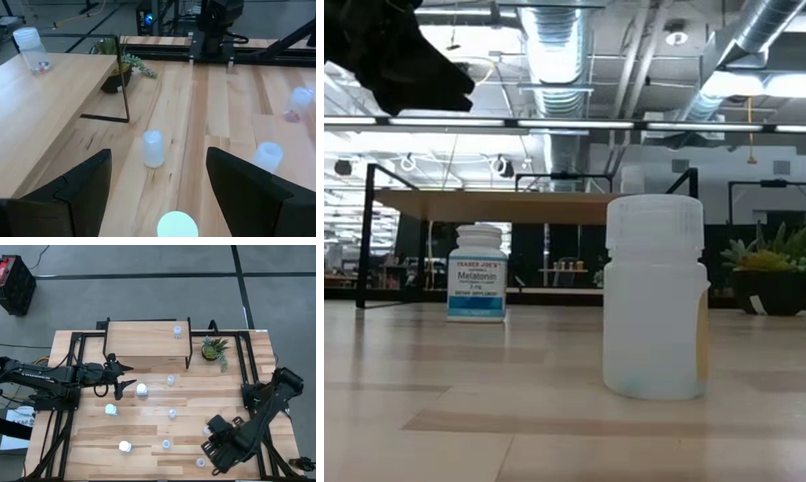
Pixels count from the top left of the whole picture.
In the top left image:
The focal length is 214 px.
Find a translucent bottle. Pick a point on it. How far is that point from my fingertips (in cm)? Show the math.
Where the fingertips would meet: pixel (158, 158), depth: about 11.0 cm
Translucent bottle: pixel (153, 149), depth: about 33.3 cm
Ahead = object depth - fingertip depth = 33.3 - 11.0 = 22.3 cm
Right of the fingertips: about 1.3 cm
Down from the fingertips: about 2.6 cm
Straight-line distance = sqrt(ahead^2 + right^2 + down^2) = sqrt(22.3^2 + 1.3^2 + 2.6^2) = 22.5 cm
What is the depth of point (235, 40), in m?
0.68
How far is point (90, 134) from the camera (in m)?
0.44
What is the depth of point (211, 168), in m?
0.10
